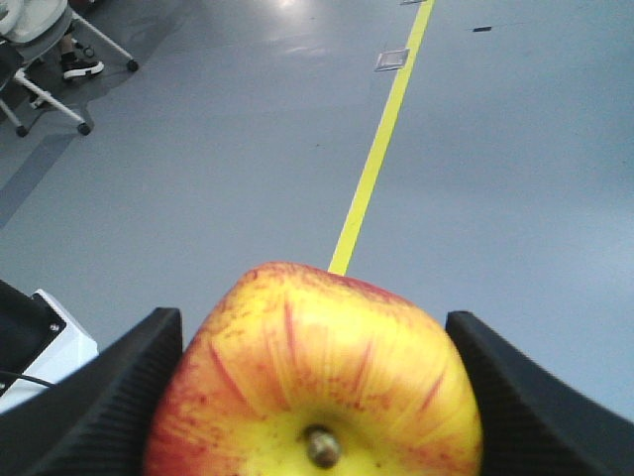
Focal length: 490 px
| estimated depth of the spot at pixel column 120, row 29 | 3.33 meters |
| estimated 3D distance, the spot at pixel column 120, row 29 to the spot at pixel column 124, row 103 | 1.02 meters |
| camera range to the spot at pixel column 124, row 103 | 2.62 meters |
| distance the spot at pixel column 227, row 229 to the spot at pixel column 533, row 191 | 0.98 meters |
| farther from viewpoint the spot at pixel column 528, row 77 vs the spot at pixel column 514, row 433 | the spot at pixel column 528, row 77 |
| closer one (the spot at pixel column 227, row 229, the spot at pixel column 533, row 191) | the spot at pixel column 533, row 191 |
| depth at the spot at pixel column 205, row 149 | 2.08 meters |
